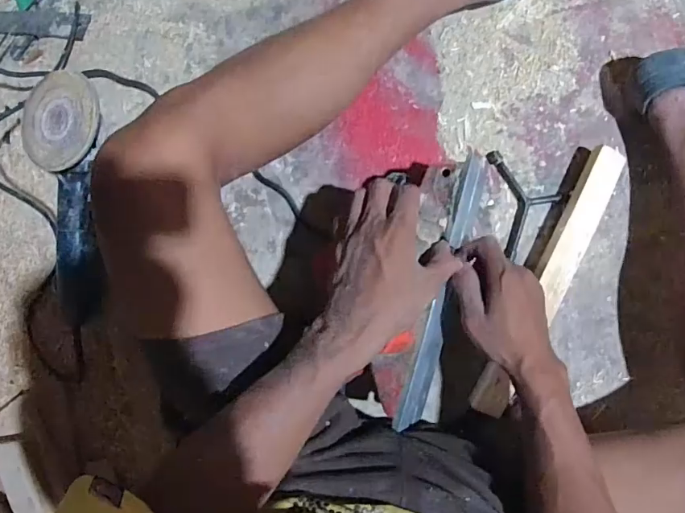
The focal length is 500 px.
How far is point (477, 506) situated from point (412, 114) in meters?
0.440

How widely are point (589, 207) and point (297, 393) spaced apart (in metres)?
0.390

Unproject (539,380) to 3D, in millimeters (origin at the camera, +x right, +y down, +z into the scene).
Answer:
(179, 118, 423)

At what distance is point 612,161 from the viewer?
1.672 feet

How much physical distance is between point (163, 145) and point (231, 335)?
0.170 m

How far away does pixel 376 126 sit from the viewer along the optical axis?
1.869ft

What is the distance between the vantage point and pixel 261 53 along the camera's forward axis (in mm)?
420

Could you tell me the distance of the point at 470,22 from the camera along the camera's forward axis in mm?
547

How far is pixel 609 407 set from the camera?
55.3 cm

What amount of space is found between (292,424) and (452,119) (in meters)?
0.389

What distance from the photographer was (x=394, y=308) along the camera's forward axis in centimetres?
39.0

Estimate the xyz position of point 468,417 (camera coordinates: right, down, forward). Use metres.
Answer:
(0.142, 0.192, 0.548)

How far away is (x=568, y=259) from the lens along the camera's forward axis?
1.715 ft

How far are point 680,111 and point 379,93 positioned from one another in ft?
1.191

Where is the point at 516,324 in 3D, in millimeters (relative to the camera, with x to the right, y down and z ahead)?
(158, 64, 433)

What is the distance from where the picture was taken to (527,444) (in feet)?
1.390

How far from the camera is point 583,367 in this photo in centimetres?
55.7

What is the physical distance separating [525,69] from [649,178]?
220 mm
